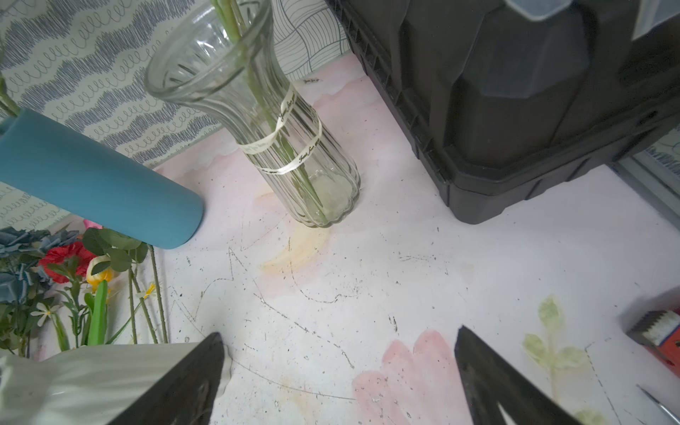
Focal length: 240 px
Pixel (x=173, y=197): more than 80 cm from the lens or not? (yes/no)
No.
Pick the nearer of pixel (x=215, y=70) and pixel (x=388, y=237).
pixel (x=215, y=70)
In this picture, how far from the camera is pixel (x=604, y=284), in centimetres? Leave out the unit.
19.9
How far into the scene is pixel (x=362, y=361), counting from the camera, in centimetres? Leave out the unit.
23.8
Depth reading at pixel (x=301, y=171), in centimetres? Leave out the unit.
22.2
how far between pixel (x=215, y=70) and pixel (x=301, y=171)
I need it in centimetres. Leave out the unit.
10.5
